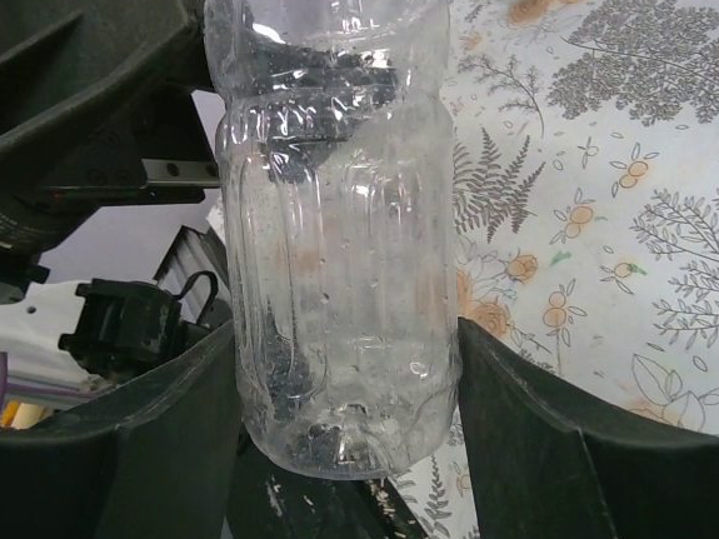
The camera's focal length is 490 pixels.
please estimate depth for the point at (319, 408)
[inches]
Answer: Approx. 4.7 in
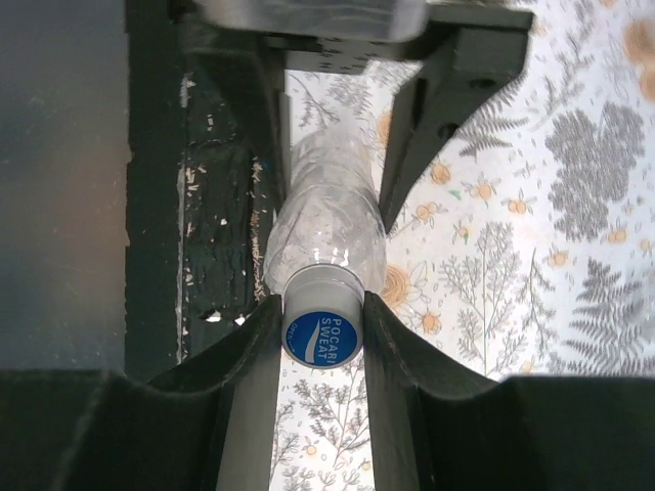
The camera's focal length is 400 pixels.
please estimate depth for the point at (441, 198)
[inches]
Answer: Approx. 14.8 in
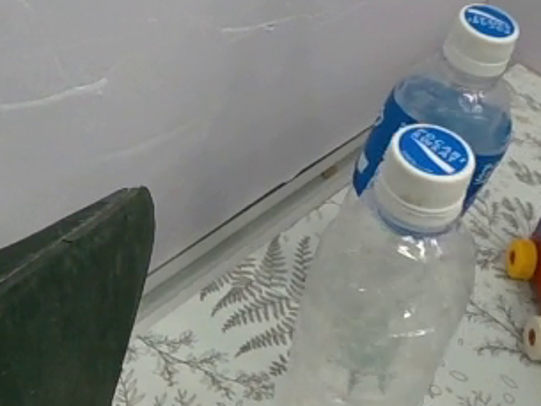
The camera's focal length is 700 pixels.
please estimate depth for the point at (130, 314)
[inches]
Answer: Approx. 5.7 in
